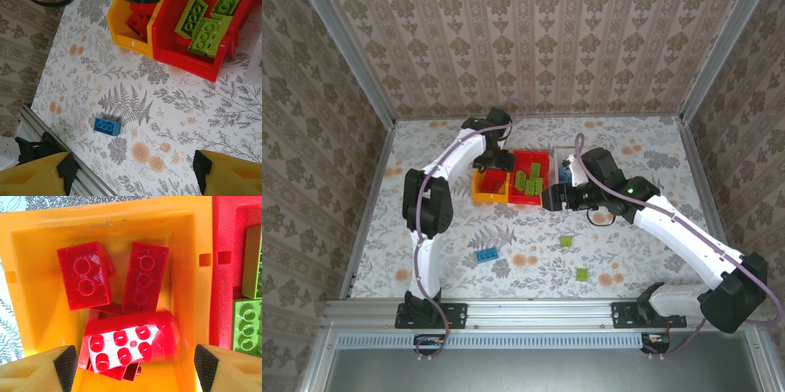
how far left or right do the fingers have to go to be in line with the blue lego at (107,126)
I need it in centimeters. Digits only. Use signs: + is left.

5.5

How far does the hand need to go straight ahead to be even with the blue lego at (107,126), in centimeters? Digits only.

23.1

